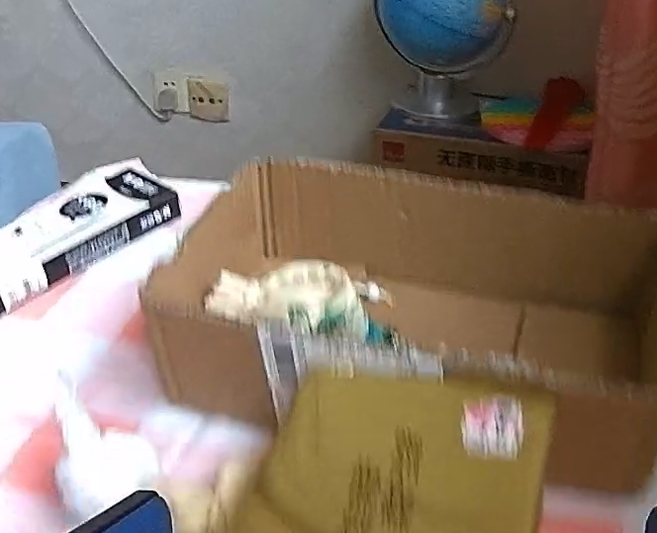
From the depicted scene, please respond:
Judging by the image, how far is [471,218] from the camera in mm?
384

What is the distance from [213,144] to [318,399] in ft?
4.23

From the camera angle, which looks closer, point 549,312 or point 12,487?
point 12,487

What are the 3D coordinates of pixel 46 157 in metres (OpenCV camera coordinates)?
(-0.384, -0.152, 0.946)

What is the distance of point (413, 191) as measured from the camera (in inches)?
15.40

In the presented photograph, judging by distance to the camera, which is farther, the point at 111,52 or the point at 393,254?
the point at 111,52

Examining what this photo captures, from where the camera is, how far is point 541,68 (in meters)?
1.21

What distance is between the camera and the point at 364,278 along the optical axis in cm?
42.3

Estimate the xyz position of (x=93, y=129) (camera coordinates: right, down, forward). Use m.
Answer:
(-0.523, -0.308, 1.563)

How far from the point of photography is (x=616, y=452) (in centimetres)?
26.8

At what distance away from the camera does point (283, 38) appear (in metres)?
1.33

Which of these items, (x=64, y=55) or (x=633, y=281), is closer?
(x=633, y=281)

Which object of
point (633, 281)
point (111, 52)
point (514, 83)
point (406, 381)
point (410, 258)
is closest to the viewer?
point (406, 381)

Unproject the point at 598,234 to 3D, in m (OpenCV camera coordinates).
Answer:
(0.138, -0.018, 0.362)

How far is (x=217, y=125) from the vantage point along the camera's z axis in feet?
4.82

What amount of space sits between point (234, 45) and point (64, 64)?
0.42 meters

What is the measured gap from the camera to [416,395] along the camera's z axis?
10.28 inches

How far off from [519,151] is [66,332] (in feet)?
2.58

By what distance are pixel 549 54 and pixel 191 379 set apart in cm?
105.9

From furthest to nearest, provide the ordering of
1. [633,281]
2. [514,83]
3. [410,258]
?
1. [514,83]
2. [410,258]
3. [633,281]

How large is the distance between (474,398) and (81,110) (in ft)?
4.85

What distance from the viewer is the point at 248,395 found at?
1.051ft

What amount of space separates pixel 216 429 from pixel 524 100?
97.9cm
